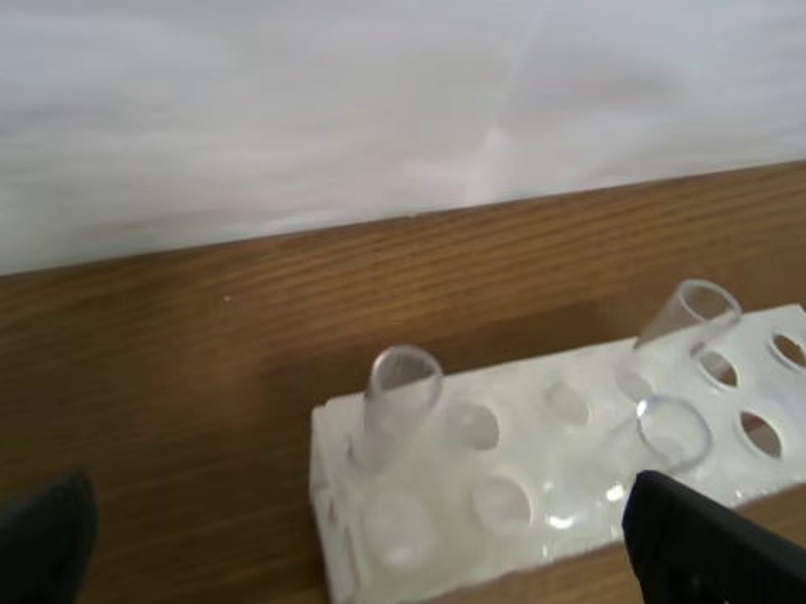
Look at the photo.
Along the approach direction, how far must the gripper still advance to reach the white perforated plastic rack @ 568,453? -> roughly 0.053 m
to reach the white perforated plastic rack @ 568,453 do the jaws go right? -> yes
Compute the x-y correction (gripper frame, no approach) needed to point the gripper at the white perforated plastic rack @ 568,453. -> right by 0.060 m / down by 0.034 m
